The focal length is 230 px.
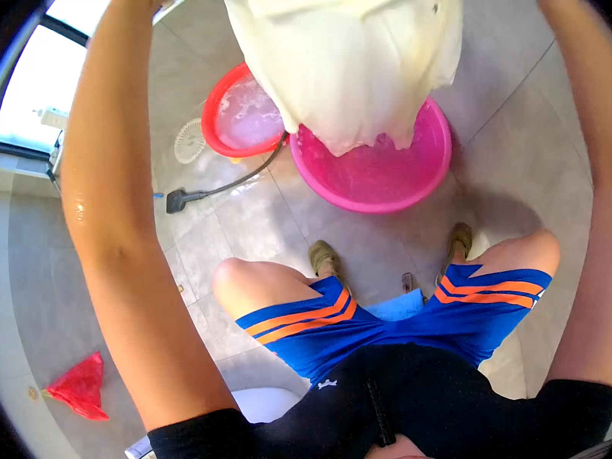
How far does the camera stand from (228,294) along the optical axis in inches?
16.77

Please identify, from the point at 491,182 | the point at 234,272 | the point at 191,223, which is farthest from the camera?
the point at 191,223

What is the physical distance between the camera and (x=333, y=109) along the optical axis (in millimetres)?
422

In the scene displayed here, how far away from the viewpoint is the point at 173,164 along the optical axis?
3.530 ft

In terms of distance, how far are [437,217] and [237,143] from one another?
0.783 m

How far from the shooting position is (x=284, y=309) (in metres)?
0.446

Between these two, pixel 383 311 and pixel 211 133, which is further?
pixel 211 133

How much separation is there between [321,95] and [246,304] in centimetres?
40.8

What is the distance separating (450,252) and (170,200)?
1219mm

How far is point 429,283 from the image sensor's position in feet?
2.357

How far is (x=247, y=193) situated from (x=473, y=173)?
0.840 metres

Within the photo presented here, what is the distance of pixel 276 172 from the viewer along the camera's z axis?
2.944ft

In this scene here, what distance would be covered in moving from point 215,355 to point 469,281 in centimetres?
104.3

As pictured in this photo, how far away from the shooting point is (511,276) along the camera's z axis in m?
0.305

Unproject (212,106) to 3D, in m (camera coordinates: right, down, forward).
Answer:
(-0.402, -0.521, 0.838)

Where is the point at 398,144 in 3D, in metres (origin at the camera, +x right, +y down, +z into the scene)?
(0.287, -0.271, 0.658)

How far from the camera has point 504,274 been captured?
1.052 feet

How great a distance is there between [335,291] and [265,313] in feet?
0.574

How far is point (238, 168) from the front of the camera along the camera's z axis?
0.990 meters

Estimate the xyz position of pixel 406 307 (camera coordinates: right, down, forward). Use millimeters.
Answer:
(258, 202, 541)

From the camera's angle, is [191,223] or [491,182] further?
[191,223]

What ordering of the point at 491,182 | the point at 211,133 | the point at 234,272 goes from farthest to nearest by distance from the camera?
the point at 211,133 > the point at 491,182 > the point at 234,272

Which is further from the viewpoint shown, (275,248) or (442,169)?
(275,248)
